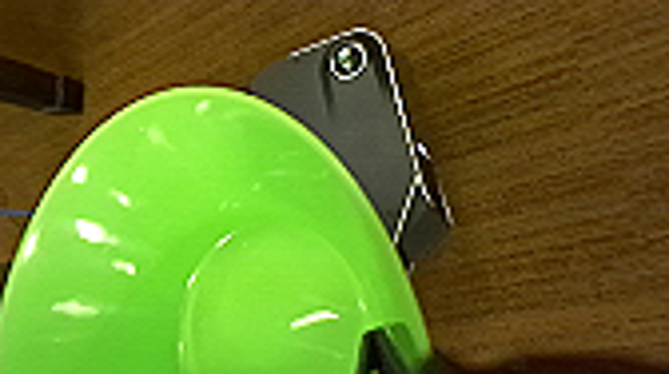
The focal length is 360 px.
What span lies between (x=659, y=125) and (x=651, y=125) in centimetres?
2.5

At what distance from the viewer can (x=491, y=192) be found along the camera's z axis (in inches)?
27.85

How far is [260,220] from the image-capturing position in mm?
187

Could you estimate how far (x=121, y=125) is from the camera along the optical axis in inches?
6.71

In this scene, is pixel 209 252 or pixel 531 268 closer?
pixel 209 252

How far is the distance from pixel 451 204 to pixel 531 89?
26.8 centimetres

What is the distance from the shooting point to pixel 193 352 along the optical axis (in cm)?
18.1

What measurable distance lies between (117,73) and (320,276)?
1.31 m

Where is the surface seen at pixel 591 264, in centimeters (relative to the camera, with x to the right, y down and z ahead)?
(49.4, 15.0, 68.9)

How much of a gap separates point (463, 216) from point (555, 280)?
0.21m

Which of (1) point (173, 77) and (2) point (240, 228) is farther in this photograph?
(1) point (173, 77)

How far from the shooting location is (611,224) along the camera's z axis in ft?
2.13

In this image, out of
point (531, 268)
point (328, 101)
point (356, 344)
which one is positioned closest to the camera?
point (356, 344)

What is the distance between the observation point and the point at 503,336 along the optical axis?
0.74 meters

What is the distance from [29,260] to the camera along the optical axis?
0.557ft

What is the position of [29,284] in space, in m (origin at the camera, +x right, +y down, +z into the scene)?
(-0.143, 0.046, 0.169)

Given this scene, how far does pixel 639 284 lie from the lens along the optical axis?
654 millimetres
